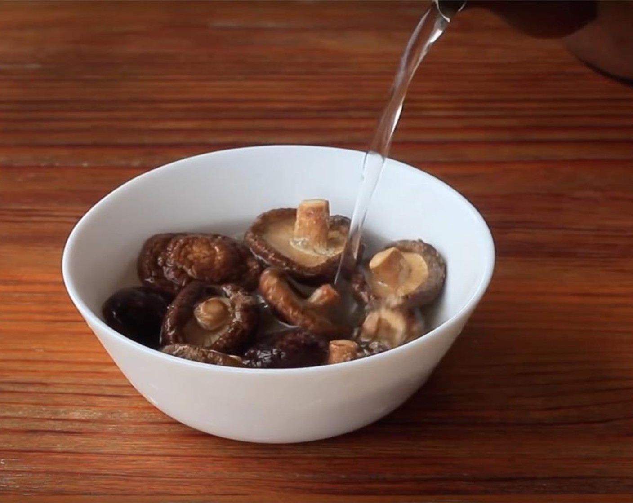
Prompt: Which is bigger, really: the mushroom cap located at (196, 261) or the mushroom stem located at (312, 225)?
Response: The mushroom cap, by longest dimension.

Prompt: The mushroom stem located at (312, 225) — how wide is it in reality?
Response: Roughly 1.5 cm.

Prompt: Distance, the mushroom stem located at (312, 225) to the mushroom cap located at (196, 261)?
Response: Looks like 5.2 cm.

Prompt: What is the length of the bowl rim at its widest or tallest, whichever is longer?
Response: around 15.9 cm

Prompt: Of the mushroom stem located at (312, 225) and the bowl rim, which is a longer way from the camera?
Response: The mushroom stem, it's more distant.

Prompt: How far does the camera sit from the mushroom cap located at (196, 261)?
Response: Approximately 57.6 cm.

